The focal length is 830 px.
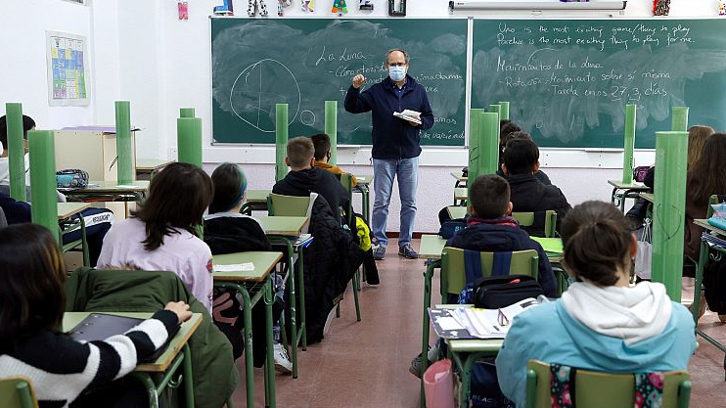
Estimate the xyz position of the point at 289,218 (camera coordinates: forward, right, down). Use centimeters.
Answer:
(414, -37, 7)

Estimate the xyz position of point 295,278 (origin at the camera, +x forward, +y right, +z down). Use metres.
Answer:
(4.27, -0.34, 0.38)

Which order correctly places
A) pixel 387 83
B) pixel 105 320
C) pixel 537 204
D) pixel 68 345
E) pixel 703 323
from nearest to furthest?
pixel 68 345 < pixel 105 320 < pixel 537 204 < pixel 703 323 < pixel 387 83

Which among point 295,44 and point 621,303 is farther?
point 295,44

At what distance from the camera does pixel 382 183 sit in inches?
256

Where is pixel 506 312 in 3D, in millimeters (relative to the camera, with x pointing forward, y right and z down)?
(2392, 412, 312)

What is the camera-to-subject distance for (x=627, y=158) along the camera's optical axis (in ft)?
18.7

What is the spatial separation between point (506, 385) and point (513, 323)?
18 cm

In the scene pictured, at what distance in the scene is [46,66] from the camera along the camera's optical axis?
19.7ft

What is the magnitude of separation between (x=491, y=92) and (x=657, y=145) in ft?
17.8

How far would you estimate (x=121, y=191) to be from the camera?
16.8 feet

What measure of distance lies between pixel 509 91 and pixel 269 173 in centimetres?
223

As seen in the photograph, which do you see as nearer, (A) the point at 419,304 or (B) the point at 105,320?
(B) the point at 105,320

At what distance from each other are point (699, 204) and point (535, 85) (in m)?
2.88

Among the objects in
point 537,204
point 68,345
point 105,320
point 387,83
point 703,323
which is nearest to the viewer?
point 68,345

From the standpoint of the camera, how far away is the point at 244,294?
2888mm

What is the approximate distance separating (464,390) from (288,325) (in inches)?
78.7

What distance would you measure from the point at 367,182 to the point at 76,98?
238cm

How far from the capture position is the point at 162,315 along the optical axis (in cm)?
212

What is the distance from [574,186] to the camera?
7337 millimetres

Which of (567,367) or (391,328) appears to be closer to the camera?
(567,367)

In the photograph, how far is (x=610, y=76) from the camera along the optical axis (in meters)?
7.16

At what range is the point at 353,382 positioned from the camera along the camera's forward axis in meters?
3.85
